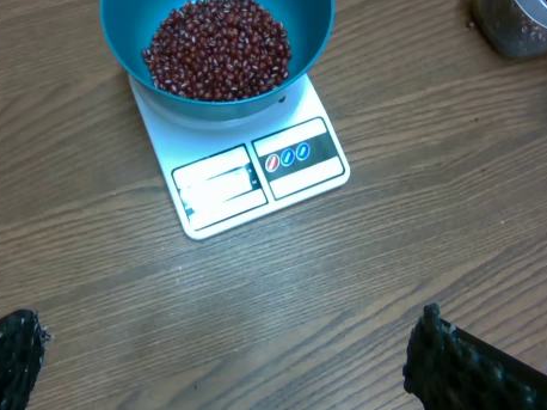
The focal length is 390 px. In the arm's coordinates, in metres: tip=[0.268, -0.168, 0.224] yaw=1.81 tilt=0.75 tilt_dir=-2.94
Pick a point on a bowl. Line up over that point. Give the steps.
Bowl: at (139, 1)
Going straight down, the gripper lands at: (220, 318)
Error right in the image ≈ -0.071 m
Error up in the image ≈ 0.243 m
Image right, in the arm's axes = (cos(yaw), sin(yaw)) = (cos(1.81), sin(1.81)) = (-0.237, 0.972)
Image up, in the arm's axes = (-sin(yaw), cos(yaw)) = (-0.972, -0.237)
Move = error right × image right + error up × image up = -0.071 × (-0.237, 0.972) + 0.243 × (-0.972, -0.237) = (-0.219, -0.127) m
Target = tip + move = (0.268, -0.168) + (-0.219, -0.127) = (0.049, -0.295) m
Length of the move = √((-0.219)² + (-0.127)²) = 0.253 m
Lined up to begin with (within 0.02 m)? 0.253 ≥ 0.02, so no
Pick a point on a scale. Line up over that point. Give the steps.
Scale: at (247, 165)
Going straight down, the gripper lands at: (220, 318)
Error right in the image ≈ 0.021 m
Error up in the image ≈ 0.125 m
Image right, in the arm's axes = (cos(yaw), sin(yaw)) = (cos(1.81), sin(1.81)) = (-0.237, 0.972)
Image up, in the arm's axes = (-sin(yaw), cos(yaw)) = (-0.972, -0.237)
Move = error right × image right + error up × image up = 0.021 × (-0.237, 0.972) + 0.125 × (-0.972, -0.237) = (-0.126, -0.009) m
Target = tip + move = (0.268, -0.168) + (-0.126, -0.009) = (0.142, -0.177) m
Length of the move = √((-0.126)² + (-0.009)²) = 0.126 m
Lined up to begin with (within 0.02 m)? 0.126 ≥ 0.02, so no
